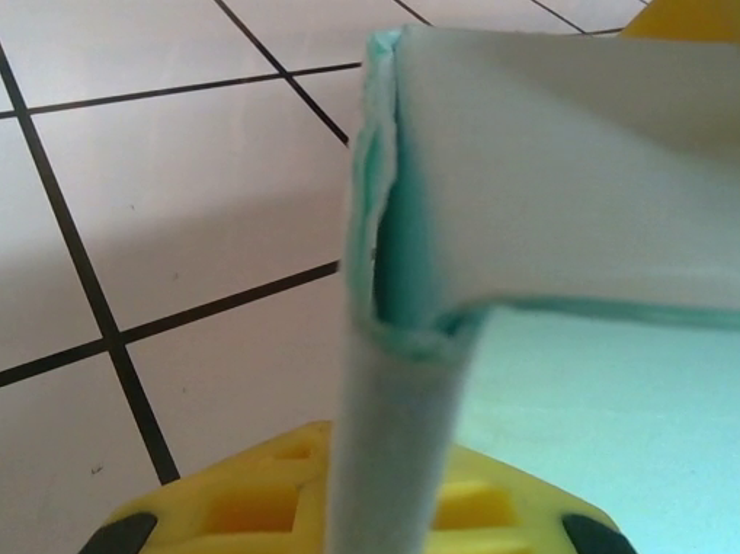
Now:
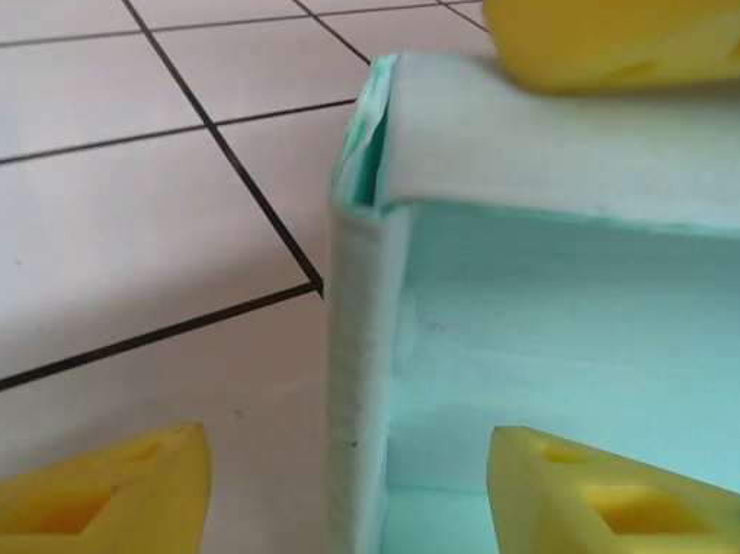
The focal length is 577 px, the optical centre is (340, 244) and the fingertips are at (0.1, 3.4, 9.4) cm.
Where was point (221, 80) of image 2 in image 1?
[284, 29]
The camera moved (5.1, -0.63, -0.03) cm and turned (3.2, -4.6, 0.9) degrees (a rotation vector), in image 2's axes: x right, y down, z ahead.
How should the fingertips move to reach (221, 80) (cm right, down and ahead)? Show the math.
Match in image 1: (284, 29)
Lens distortion: small
With the camera's turn undone = (284, 29) rotated by (-3.2, 4.6, -0.9) degrees = (328, 66)
Disparity in x = 328 - 221 = 107 px
Pixels from centre = 328 - 340 = -12 px
Depth = (focal length * move right - pixels from centre * move ahead) / disparity = (577 * 5.1 - (-12) * (-0.03)) / 107 = (2942.7 - 0.36) / 107 = 2942.34 / 107 = 27.5 cm
Right of the camera = (x - centre x) * depth / focal length = (221 - 340) * 27.5 / 577 = -5.7 cm
Down from the camera = (y - centre y) * depth / focal length = (80 - 244) * 27.5 / 577 = -7.8 cm
Offset = (right, down, depth) - fingertips = (-5.7, -7.8, 27.5) - (0.1, 3.4, 9.4) = (-5.8, -11.2, 18.1) cm
Would the fingertips close on that exact spot? no
